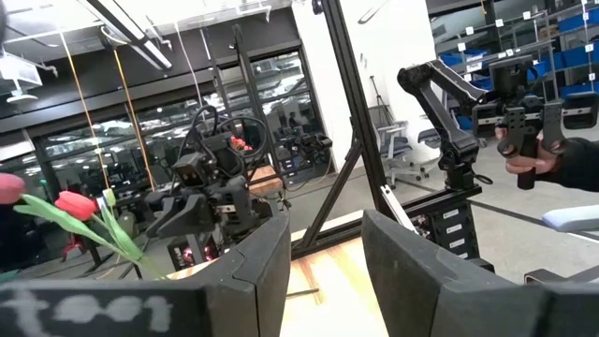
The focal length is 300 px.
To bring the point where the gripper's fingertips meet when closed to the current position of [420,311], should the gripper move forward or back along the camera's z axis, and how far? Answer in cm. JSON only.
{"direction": "back", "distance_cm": 4.3}

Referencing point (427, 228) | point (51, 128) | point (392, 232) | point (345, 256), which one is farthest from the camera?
point (51, 128)

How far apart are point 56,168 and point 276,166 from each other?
3664 mm

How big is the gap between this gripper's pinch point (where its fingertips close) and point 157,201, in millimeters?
453

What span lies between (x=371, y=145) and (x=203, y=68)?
413.7cm

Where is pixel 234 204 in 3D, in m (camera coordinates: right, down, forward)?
(-0.097, 0.048, 0.439)

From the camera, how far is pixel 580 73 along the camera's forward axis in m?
4.40

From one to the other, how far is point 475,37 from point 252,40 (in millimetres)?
3451

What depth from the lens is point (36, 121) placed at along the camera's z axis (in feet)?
13.18

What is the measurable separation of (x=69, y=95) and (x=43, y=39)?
708 millimetres

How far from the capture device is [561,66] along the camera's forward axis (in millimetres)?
4564

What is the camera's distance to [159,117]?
427.4 centimetres

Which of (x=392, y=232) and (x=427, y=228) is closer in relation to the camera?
(x=392, y=232)

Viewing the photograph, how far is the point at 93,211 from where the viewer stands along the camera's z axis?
1.376 feet

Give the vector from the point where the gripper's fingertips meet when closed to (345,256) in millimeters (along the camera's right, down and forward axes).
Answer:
(93, 177, 593)

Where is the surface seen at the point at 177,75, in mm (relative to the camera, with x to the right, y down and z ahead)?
(-1748, -1354, 4248)

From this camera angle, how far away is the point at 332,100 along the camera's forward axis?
4627 millimetres

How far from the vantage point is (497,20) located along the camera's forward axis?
4.59 meters

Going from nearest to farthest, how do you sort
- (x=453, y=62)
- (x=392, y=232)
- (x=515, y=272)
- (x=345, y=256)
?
(x=392, y=232)
(x=345, y=256)
(x=515, y=272)
(x=453, y=62)

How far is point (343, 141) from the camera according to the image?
15.205 feet

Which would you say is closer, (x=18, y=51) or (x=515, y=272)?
(x=515, y=272)

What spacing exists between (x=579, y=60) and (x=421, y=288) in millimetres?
6158

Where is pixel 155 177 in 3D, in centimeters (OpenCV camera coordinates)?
(-197.5, 8.0, 409.3)

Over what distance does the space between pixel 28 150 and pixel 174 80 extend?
2.17 meters

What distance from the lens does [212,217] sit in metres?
0.45

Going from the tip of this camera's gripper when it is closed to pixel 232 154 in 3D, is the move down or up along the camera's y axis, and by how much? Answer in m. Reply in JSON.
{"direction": "up", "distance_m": 0.047}

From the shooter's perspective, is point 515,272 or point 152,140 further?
point 152,140
